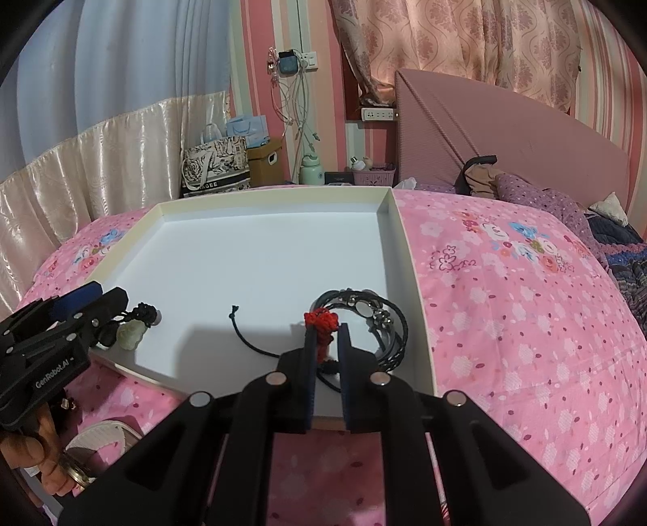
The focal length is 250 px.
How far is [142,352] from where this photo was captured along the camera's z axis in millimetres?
155

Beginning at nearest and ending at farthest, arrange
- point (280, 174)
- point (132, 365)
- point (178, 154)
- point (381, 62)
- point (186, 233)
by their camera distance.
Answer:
1. point (132, 365)
2. point (186, 233)
3. point (178, 154)
4. point (381, 62)
5. point (280, 174)

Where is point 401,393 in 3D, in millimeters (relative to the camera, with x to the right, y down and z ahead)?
(24, 40, 68)

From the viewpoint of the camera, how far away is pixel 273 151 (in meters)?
1.004

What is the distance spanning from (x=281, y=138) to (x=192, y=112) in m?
0.467

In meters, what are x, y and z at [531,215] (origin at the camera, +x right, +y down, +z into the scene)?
(0.320, -0.078, 0.279)

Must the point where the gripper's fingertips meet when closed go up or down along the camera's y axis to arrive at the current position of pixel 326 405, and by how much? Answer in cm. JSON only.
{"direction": "down", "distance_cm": 4.4}

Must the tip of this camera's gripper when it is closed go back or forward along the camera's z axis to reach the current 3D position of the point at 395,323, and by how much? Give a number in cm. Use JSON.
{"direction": "forward", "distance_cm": 3.0}

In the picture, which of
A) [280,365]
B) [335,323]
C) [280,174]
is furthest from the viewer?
[280,174]

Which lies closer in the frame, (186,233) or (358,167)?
(186,233)

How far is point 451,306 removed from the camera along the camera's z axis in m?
0.173

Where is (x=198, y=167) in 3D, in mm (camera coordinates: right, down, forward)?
(-429, -335, 725)

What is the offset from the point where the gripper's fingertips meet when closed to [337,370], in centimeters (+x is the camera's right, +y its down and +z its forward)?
(0.7, 2.7, 1.2)

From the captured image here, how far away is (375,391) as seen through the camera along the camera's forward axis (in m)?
0.072

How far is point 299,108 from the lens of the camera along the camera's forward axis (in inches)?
38.64

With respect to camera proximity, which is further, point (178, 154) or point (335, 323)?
point (178, 154)

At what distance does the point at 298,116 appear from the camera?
1008mm

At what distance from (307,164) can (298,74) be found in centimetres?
44.8

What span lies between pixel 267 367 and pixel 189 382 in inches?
2.28

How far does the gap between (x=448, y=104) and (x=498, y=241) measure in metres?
0.946

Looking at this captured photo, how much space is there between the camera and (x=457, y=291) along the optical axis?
0.597ft

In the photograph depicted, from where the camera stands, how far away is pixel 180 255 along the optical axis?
25.4 cm

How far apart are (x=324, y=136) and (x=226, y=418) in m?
1.187

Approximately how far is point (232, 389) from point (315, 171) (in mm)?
1107

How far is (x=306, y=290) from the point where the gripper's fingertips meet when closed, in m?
0.075

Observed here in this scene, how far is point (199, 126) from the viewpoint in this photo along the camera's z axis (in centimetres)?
83.2

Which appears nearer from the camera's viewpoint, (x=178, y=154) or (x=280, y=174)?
(x=178, y=154)
